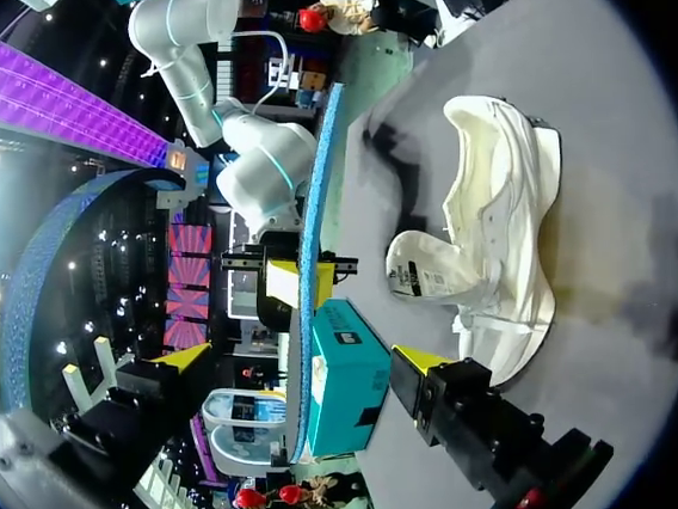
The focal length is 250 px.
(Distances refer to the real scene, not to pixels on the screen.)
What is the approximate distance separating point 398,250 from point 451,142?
262mm

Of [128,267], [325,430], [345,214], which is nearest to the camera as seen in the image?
[325,430]

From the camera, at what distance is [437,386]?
6.4cm

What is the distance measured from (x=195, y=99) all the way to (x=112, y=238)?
5998mm

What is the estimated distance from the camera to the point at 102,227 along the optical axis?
3.60 metres

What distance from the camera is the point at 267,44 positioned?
4.09 metres

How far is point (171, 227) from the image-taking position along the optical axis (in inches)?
229.37

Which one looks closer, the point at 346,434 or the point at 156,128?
the point at 346,434

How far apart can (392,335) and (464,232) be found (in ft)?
1.11

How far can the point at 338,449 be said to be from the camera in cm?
48.2

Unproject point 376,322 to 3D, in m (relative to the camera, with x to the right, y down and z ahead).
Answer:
(0.091, 0.159, 0.581)

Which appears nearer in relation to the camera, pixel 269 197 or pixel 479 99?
pixel 479 99

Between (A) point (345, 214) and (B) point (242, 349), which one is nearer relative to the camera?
(A) point (345, 214)

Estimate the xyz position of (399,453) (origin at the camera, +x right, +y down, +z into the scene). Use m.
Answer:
(0.132, 0.391, 0.377)

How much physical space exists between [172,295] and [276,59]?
6.77 m

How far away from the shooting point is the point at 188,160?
562.4 centimetres

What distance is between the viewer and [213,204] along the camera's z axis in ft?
20.16

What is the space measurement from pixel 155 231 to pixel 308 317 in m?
7.48

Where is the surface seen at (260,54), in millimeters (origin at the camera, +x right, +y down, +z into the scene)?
(-1683, -4744, 4360)

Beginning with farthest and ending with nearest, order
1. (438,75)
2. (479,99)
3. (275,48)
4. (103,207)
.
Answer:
(275,48)
(103,207)
(438,75)
(479,99)

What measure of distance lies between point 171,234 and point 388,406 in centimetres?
720.5

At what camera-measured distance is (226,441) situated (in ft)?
14.56

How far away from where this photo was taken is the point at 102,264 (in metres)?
3.73
